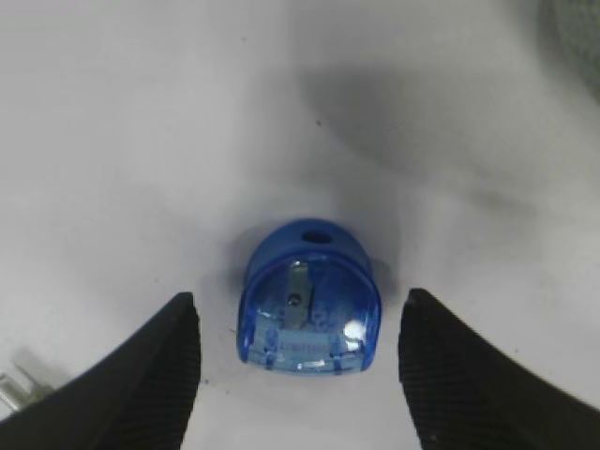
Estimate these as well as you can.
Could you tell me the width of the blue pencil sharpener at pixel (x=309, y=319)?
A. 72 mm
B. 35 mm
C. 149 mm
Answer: B
